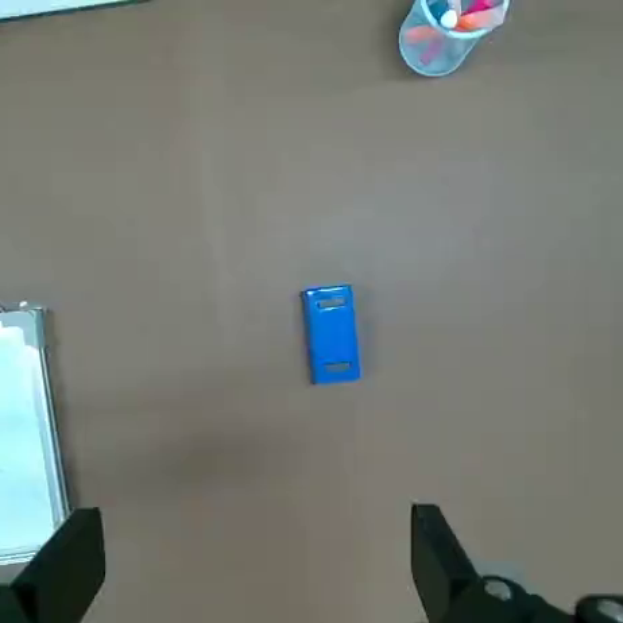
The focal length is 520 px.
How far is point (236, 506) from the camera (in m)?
0.626
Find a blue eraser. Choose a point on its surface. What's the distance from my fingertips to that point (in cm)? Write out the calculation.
Where the fingertips would meet: at (261, 509), depth ≈ 15.6 cm
Blue eraser: at (329, 306), depth ≈ 58.4 cm
Forward = object depth − fingertip depth = 58.4 − 15.6 = 42.8 cm
Right of the fingertips ≈ 5.2 cm
Down from the fingertips ≈ -7.6 cm
Distance = √(forward² + right² + down²) = √(42.8² + 5.2² + (-7.6)²) = 43.8 cm
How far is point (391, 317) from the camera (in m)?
0.617
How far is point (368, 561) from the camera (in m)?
0.631
